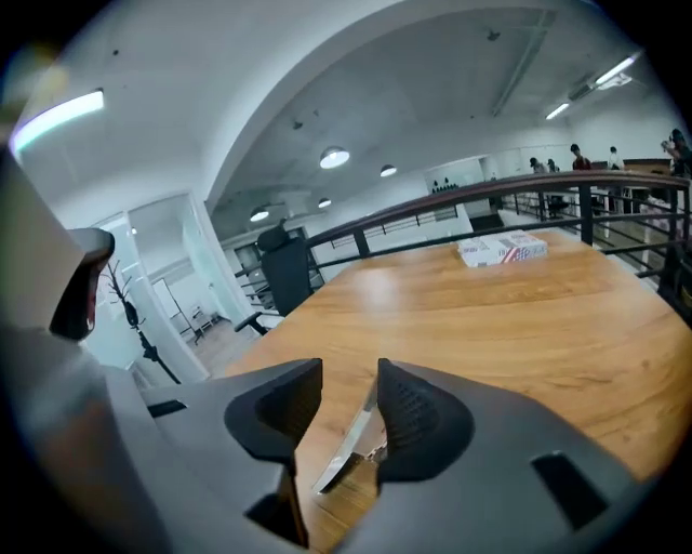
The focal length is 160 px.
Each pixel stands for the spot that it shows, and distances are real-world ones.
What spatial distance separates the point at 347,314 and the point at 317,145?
541.3 centimetres

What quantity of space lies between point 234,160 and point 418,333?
245.3 centimetres

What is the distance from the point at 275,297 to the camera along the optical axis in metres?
1.280

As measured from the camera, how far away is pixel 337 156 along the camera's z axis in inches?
102.35

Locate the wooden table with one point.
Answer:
[508, 324]

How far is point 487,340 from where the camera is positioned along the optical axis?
199 millimetres

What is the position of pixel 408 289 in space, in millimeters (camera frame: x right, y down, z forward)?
(162, 29, 438)

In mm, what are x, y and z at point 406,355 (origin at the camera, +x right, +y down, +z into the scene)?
(91, 123, 242)

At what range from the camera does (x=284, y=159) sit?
4052 millimetres

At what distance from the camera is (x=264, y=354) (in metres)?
0.367

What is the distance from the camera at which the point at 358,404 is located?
0.623ft

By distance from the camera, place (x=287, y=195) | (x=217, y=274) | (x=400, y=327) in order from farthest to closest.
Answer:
(x=287, y=195)
(x=217, y=274)
(x=400, y=327)

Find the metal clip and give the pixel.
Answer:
(349, 446)

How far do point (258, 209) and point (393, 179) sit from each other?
5.685 meters

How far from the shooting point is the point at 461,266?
17.50 inches

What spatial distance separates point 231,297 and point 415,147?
7509 millimetres

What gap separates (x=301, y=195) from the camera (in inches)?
237.83

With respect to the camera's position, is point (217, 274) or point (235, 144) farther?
point (217, 274)

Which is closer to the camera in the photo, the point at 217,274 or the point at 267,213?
the point at 217,274
